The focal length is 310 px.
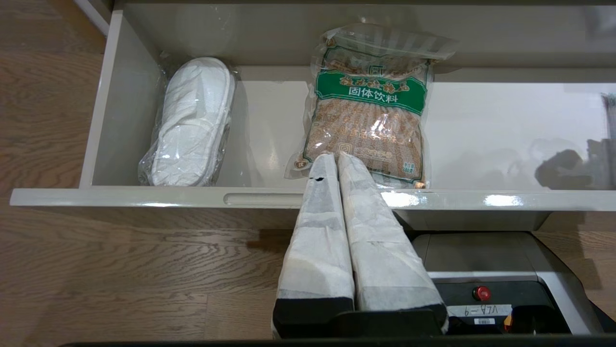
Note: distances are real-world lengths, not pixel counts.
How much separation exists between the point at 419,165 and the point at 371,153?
82mm

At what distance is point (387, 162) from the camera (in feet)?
1.653

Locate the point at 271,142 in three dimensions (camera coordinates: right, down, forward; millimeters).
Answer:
(-64, -63, 558)

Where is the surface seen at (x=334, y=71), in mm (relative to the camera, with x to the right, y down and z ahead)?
(46, -189, 555)

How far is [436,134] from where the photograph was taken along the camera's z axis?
0.562m

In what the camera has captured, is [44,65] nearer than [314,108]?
No

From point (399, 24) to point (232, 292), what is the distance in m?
0.748

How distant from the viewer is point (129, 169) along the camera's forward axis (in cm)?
46.6

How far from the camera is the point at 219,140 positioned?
1.596 ft

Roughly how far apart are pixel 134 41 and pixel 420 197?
1.518 feet

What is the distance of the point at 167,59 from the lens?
558 mm

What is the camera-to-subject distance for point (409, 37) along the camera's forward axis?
50.3 centimetres

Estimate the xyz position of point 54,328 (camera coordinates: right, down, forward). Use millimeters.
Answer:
(-679, 402, 840)

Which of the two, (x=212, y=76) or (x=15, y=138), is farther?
(x=15, y=138)

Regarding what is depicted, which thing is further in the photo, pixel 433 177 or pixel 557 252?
pixel 557 252

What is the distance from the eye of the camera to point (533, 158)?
549 mm

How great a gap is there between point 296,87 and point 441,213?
363 mm

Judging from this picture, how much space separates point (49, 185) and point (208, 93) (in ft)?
2.516

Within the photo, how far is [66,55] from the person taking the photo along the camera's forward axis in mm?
1060

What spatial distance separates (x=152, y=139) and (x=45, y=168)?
28.22 inches

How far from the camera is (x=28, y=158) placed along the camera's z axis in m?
0.969
